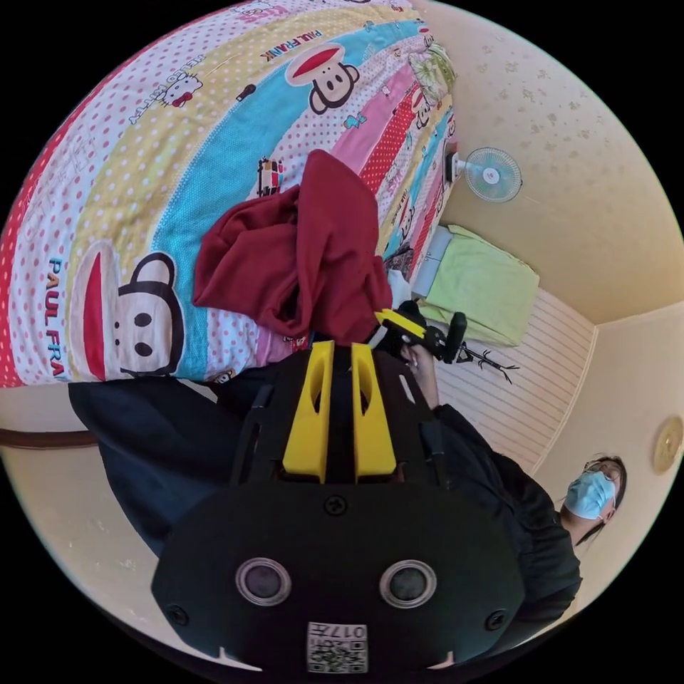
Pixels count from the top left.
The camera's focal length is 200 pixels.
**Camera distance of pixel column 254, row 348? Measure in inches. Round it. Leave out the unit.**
13

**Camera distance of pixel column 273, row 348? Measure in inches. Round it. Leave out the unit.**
14

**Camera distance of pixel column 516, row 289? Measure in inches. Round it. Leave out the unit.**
58

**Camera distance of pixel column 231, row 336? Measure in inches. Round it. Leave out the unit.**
11

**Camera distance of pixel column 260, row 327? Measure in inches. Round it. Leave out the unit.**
13

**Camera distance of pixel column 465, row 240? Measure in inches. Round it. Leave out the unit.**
61

